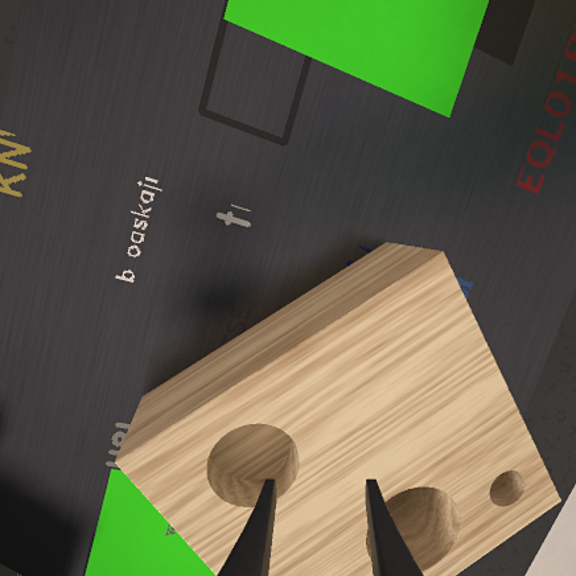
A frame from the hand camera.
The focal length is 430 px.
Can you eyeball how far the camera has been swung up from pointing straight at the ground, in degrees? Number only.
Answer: 13
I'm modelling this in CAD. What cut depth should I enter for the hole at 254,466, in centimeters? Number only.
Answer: 2.1
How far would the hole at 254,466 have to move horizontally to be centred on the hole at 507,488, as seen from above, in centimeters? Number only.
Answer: 12.3
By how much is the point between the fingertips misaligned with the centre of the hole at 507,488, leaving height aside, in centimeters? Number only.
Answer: 12.2
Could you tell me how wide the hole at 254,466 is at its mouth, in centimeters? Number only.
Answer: 3.8
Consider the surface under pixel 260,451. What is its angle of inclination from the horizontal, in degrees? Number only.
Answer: 0
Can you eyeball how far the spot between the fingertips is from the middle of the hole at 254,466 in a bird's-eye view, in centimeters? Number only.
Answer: 3.3
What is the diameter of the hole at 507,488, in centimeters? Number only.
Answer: 1.9
